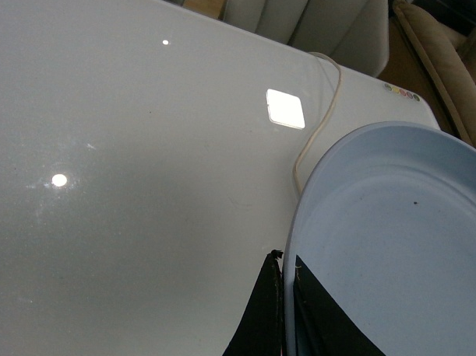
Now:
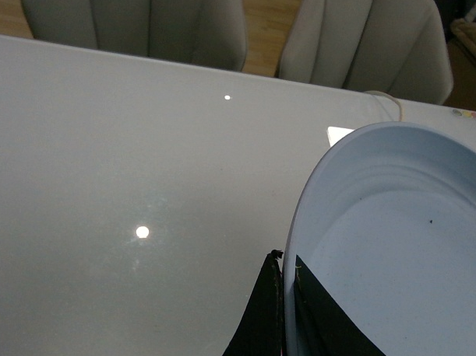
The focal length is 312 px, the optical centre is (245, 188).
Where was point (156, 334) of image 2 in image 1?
[63, 289]
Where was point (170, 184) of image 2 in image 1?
[88, 124]
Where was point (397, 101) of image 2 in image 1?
[339, 67]
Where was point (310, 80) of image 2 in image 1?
[256, 30]
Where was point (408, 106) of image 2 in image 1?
[347, 74]
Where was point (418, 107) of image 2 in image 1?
[356, 76]
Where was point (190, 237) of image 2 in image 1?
[109, 185]
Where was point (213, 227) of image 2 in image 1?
[137, 176]
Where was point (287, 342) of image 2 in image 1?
on the gripper
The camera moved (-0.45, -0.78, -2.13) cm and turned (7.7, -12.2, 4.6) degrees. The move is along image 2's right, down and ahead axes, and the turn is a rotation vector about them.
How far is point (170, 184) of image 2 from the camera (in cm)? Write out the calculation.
In image 1: (88, 124)
Lens distortion: small
Without the rotation = (88, 124) rotated by (-7.7, 12.2, -4.6) degrees = (163, 179)
Parallax in x = 163 − 170 = -7 px, too small to triangulate
Depth ≈ 44.4 cm
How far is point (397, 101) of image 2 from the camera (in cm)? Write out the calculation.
In image 1: (339, 67)
Lens distortion: small
Without the rotation = (339, 67) rotated by (-7.7, 12.2, -4.6) degrees = (402, 95)
Parallax in y = 95 − 101 = -6 px, too small to triangulate
Depth ≈ 70.0 cm
